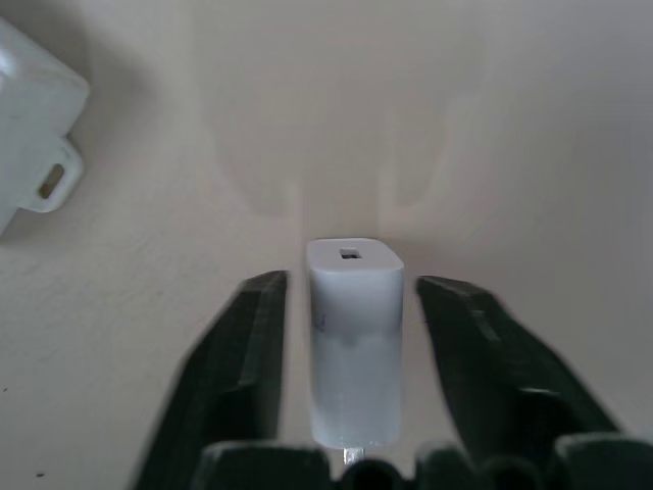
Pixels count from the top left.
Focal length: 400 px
<question>I need the width of the white charger. Answer in meters. No need to be exact.</question>
<answer>0.02 meters.</answer>
<question>Length of the white charger? Answer in meters. No need to be exact.</question>
<answer>0.05 meters.</answer>
